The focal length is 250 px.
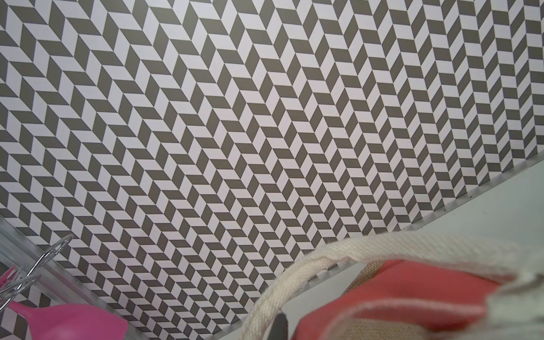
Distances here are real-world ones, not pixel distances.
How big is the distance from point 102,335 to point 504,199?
681mm

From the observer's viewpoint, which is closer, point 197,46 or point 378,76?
point 197,46

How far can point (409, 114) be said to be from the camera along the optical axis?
0.416m

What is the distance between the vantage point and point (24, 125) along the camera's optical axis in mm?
358

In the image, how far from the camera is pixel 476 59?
0.397 metres

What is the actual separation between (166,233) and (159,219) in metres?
0.028

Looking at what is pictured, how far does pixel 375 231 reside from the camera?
1.601ft

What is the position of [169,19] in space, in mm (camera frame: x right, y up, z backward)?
(-133, 183, -335)

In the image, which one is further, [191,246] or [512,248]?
[191,246]

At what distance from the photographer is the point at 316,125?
15.95 inches

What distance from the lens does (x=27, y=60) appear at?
33.3cm

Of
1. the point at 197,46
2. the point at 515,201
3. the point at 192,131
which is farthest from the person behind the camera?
the point at 515,201

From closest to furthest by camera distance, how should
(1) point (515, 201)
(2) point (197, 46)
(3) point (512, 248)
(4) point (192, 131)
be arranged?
(3) point (512, 248) < (2) point (197, 46) < (4) point (192, 131) < (1) point (515, 201)

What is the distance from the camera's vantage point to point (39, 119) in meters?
0.357

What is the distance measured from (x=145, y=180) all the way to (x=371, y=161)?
0.384 m

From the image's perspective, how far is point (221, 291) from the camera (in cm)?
49.4

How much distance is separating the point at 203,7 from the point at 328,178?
0.304 meters

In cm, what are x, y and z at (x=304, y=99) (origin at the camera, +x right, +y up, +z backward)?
(5.1, 10.1, -38.9)

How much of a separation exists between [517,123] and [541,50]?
0.111 m

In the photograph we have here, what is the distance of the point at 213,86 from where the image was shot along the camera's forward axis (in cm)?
36.8

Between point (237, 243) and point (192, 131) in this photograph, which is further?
point (237, 243)

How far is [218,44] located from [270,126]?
130 mm

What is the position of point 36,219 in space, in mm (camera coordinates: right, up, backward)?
(-384, -77, -404)
